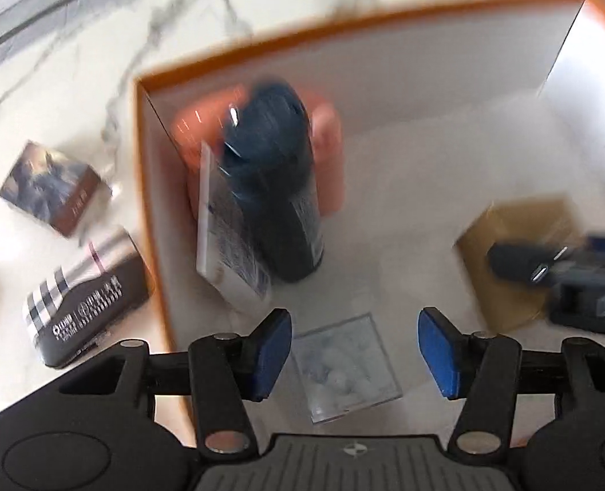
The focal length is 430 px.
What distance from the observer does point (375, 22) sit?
0.21 meters

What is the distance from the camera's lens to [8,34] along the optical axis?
1096 millimetres

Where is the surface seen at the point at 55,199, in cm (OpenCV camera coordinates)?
(-19.0, -3.2, 28.6)

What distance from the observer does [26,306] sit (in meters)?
0.26

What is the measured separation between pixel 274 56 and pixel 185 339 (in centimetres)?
15.0

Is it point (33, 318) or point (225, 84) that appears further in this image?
point (33, 318)

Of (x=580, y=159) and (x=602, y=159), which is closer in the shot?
(x=602, y=159)

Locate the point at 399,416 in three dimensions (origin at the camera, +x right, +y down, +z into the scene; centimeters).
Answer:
(5.5, 10.2, 23.5)

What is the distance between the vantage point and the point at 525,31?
0.781 ft

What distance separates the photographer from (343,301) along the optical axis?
0.26 m

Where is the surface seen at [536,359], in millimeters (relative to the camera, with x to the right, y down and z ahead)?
(54, 28, 88)

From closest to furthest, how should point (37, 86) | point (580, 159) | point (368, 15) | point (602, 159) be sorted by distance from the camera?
point (368, 15) < point (602, 159) < point (580, 159) < point (37, 86)

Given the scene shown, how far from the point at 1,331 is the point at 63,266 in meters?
0.09

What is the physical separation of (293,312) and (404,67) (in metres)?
0.17

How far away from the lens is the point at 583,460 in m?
0.05

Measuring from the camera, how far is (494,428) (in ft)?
0.20

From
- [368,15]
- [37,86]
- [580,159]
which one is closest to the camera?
[368,15]

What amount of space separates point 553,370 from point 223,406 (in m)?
0.07

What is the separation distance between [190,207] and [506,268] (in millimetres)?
158

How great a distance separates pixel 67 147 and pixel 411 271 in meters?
0.31

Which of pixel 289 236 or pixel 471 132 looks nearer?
pixel 289 236

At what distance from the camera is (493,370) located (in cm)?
8.1

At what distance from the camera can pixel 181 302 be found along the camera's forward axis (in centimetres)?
17.1
